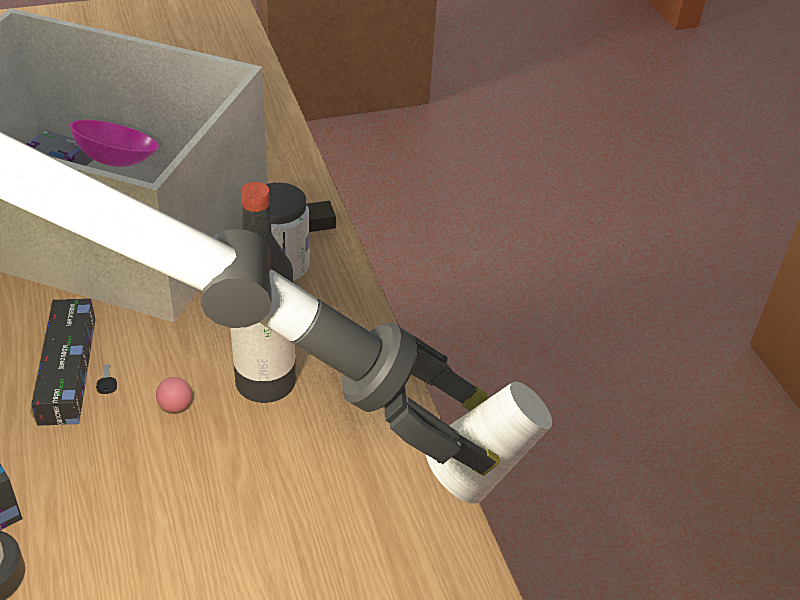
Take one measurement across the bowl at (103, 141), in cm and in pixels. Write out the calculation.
True size: about 10.6 cm
Edge pixels: (72, 134), (151, 154)
Size in the image = sqrt((151 - 72)^2 + (154 - 134)^2) = 81 px
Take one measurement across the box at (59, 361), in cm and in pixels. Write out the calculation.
True size: about 5.4 cm
Edge pixels: (41, 359), (87, 366)
Size in the image = sqrt((87 - 41)^2 + (366 - 359)^2) = 47 px
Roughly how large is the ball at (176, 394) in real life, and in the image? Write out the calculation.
True size: about 4.1 cm
Edge pixels: (156, 394), (191, 394)
Size in the image = 191 - 156 = 35 px
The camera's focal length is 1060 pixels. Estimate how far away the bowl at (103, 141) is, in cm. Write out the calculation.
Distance from the camera = focal length * true size / size in the image = 1060 * 10.6 / 81 = 138.7 cm
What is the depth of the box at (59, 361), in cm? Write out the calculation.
Distance from the camera = focal length * true size / size in the image = 1060 * 5.4 / 47 = 121.8 cm
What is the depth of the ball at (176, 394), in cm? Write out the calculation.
Distance from the camera = focal length * true size / size in the image = 1060 * 4.1 / 35 = 124.2 cm
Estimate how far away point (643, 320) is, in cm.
267.7
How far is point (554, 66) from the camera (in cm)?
354.7
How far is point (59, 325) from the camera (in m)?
1.332
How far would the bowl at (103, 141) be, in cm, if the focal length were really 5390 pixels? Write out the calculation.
Distance from the camera = focal length * true size / size in the image = 5390 * 10.6 / 81 = 705.4 cm
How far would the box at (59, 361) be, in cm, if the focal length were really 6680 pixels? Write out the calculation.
Distance from the camera = focal length * true size / size in the image = 6680 * 5.4 / 47 = 767.5 cm
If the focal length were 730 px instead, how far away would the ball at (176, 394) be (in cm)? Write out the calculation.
Distance from the camera = focal length * true size / size in the image = 730 * 4.1 / 35 = 85.5 cm
